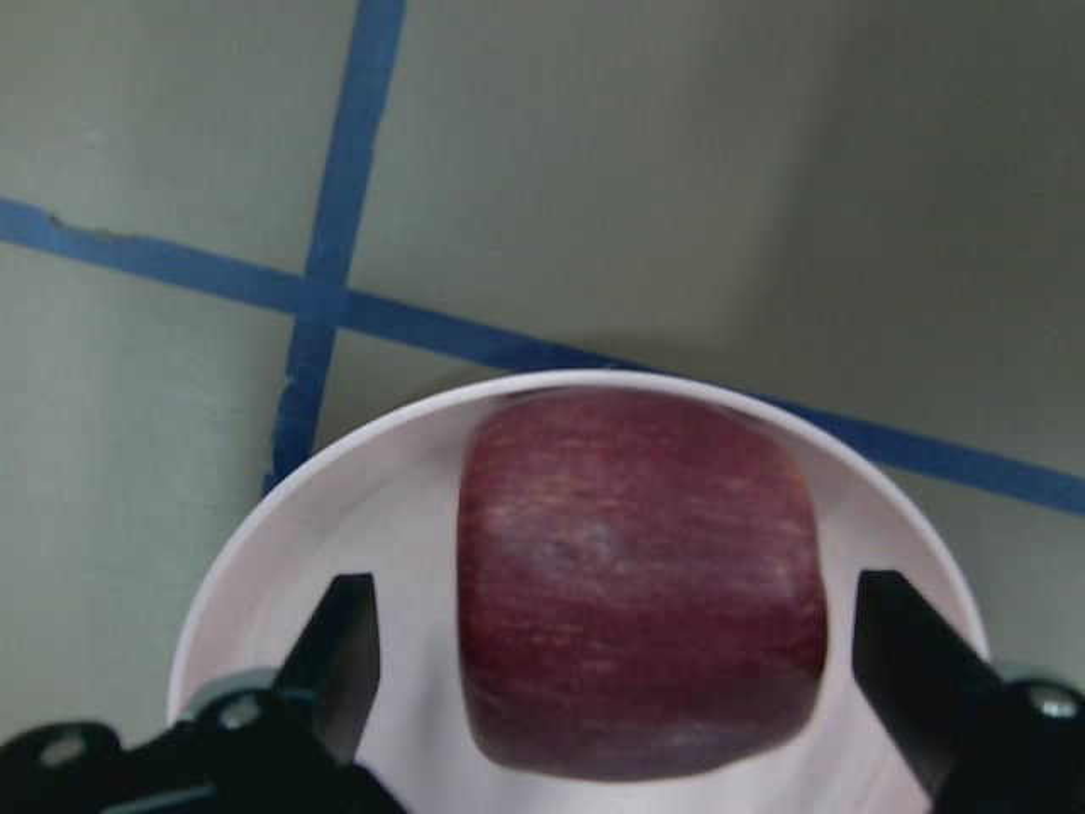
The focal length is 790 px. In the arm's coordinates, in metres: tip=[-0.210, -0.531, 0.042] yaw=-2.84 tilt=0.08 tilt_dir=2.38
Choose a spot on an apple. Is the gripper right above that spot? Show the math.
Apple: pixel (641, 592)
Going straight down, the gripper lands at: (613, 596)
Error right in the picture: about 0.002 m
Error up in the picture: about 0.019 m
Picture right, in the arm's axes = (cos(yaw), sin(yaw)) = (cos(-2.84), sin(-2.84)) = (-0.955, -0.297)
Picture up, in the arm's axes = (-sin(yaw), cos(yaw)) = (0.297, -0.955)
Move = error right * picture right + error up * picture up = 0.002 * (-0.955, -0.297) + 0.019 * (0.297, -0.955) = (0.004, -0.019) m
Target = tip + move = (-0.210, -0.531) + (0.004, -0.019) = (-0.206, -0.550) m
Distance to move = sqrt(0.004^2 + (-0.019)^2) = 0.019 m
Lined up (within 0.02 m)? 0.019 < 0.02, so yes
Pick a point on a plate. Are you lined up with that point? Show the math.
Plate: pixel (370, 507)
Going straight down, the gripper lands at: (613, 596)
Error right in the picture: about -0.055 m
Error up in the picture: about 0.007 m
Picture right, in the arm's axes = (cos(yaw), sin(yaw)) = (cos(-2.84), sin(-2.84)) = (-0.955, -0.297)
Picture up, in the arm's axes = (-sin(yaw), cos(yaw)) = (0.297, -0.955)
Move = error right * picture right + error up * picture up = -0.055 * (-0.955, -0.297) + 0.007 * (0.297, -0.955) = (0.055, 0.010) m
Target = tip + move = (-0.210, -0.531) + (0.055, 0.010) = (-0.155, -0.521) m
Distance to move = sqrt(0.055^2 + 0.010^2) = 0.056 m
Lined up (within 0.02 m)? 0.056 >= 0.02, so no
